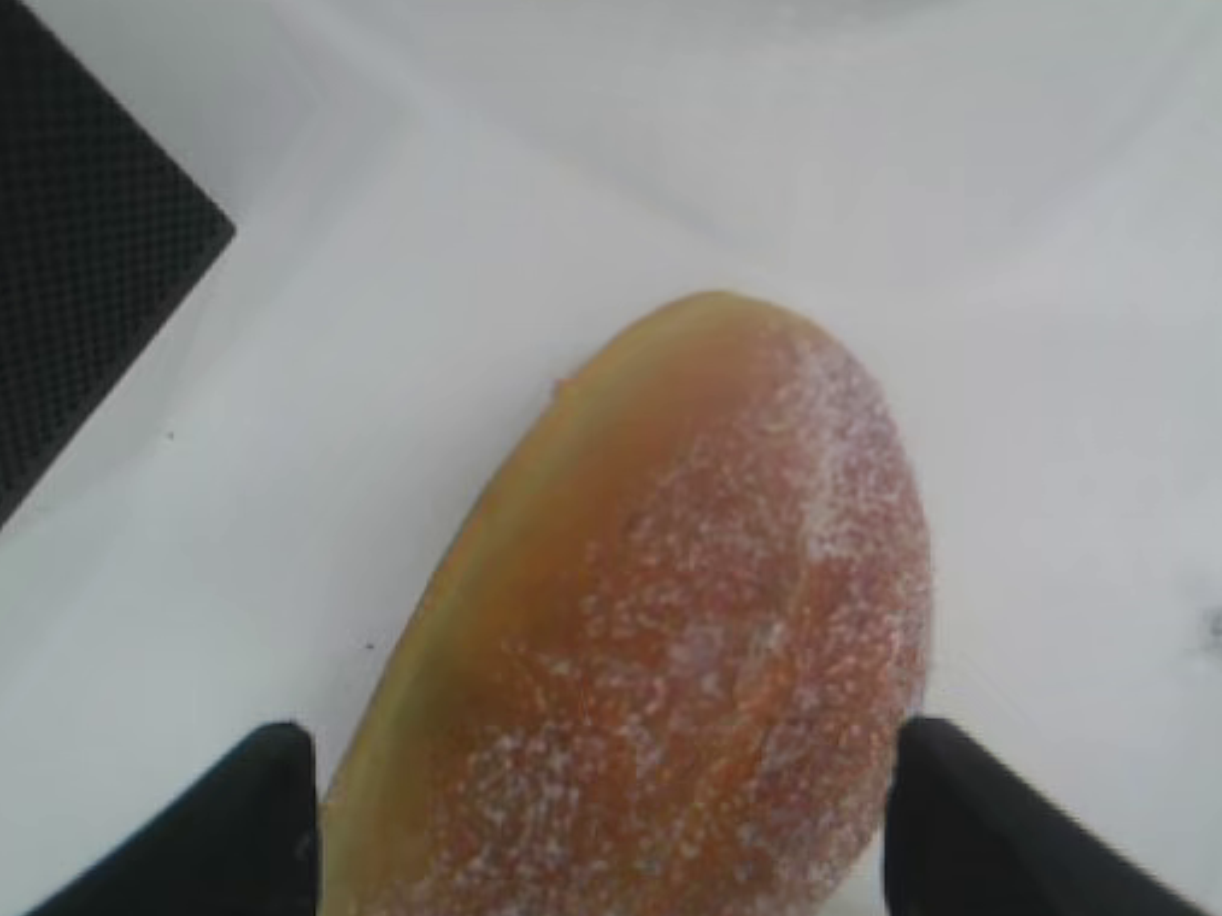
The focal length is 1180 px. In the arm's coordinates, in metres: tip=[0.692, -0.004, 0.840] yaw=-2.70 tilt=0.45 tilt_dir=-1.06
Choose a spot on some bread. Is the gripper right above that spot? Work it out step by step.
Bread: at (651, 705)
Where the gripper would land: (605, 783)
Gap right in the picture ≈ 0.005 m
Gap up in the picture ≈ 0.009 m
Picture right, in the arm's axes = (cos(yaw), sin(yaw)) = (cos(-2.70), sin(-2.70)) = (-0.904, -0.427)
Picture up, in the arm's axes = (-sin(yaw), cos(yaw)) = (0.427, -0.904)
Move = gap right × picture right + gap up × picture up = 0.005 × (-0.904, -0.427) + 0.009 × (0.427, -0.904) = (-0.001, -0.010) m
Goal = tip + move = (0.692, -0.004) + (-0.001, -0.010) = (0.691, -0.014) m
Length of the move = √((-0.001)² + (-0.010)²) = 0.010 m
Lined up (within 0.02 m)? 0.010 < 0.02, so yes
